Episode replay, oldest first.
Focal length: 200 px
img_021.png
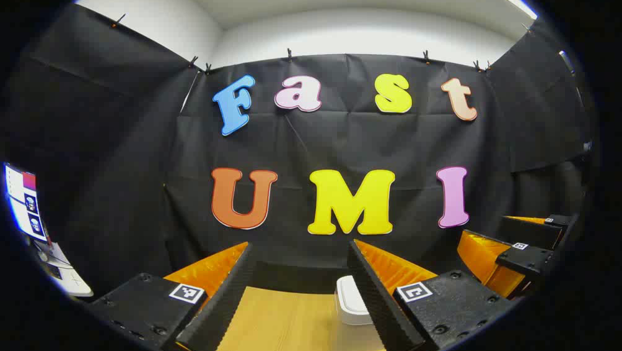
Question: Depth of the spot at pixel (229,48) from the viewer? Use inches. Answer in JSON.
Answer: {"answer_in": 55.4}

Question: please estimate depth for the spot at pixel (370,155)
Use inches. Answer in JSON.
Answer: {"answer_in": 28.8}

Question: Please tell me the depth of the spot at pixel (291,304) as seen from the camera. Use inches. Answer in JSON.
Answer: {"answer_in": 22.6}

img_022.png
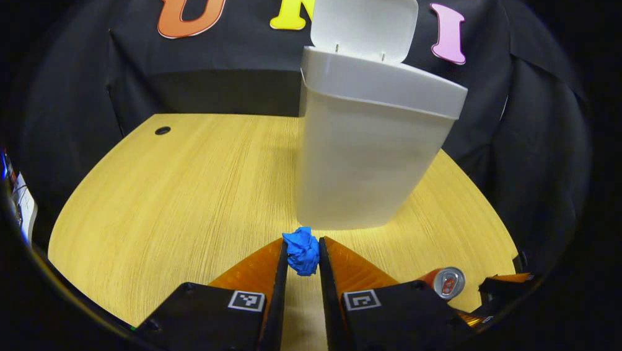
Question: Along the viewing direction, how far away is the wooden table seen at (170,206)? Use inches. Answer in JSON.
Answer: {"answer_in": 10.8}

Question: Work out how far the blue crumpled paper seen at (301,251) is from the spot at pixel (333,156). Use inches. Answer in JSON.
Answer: {"answer_in": 4.2}

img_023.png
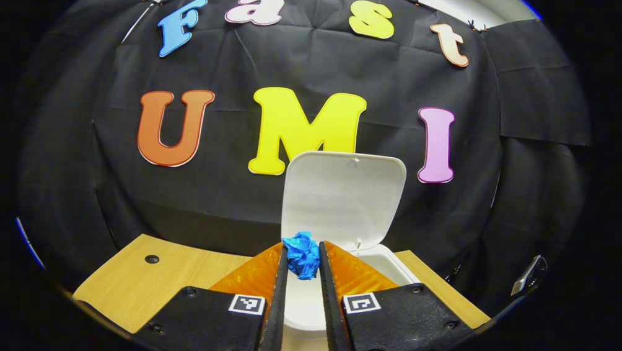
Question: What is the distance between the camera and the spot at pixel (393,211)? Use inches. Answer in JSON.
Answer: {"answer_in": 11.2}

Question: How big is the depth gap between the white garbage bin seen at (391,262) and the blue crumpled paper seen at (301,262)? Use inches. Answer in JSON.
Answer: {"answer_in": 5.7}

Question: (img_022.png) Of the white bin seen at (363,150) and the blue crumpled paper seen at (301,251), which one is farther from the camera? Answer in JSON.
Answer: {"answer": "white bin"}

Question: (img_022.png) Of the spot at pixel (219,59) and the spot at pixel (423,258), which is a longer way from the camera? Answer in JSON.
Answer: {"answer": "spot at pixel (219,59)"}

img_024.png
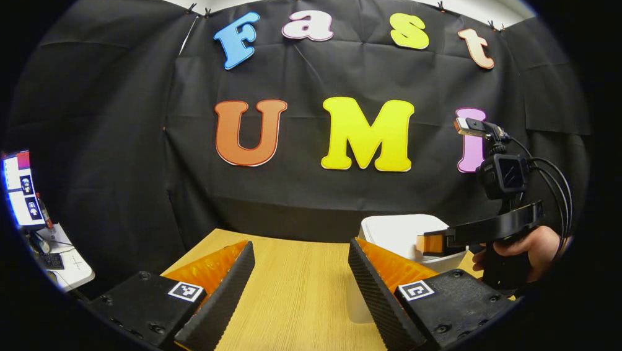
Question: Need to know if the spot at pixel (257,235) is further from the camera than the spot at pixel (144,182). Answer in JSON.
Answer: {"answer": true}

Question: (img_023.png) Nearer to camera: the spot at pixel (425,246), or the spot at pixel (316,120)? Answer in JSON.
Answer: {"answer": "spot at pixel (316,120)"}

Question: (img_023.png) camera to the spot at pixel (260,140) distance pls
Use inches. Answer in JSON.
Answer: {"answer_in": 19.8}

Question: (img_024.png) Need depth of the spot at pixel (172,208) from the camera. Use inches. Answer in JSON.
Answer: {"answer_in": 25.4}

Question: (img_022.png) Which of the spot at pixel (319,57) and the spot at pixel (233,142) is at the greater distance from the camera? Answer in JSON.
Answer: {"answer": "spot at pixel (233,142)"}

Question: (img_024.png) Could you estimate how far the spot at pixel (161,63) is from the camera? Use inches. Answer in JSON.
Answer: {"answer_in": 18.9}

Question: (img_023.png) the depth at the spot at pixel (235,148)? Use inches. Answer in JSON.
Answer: {"answer_in": 19.5}

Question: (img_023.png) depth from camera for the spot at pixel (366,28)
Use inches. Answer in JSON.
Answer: {"answer_in": 19.5}

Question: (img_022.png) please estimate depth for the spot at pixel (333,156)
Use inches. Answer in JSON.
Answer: {"answer_in": 7.6}

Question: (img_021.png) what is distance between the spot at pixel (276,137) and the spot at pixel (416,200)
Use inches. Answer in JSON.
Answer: {"answer_in": 24.7}

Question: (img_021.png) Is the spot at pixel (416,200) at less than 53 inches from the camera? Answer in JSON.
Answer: {"answer": true}

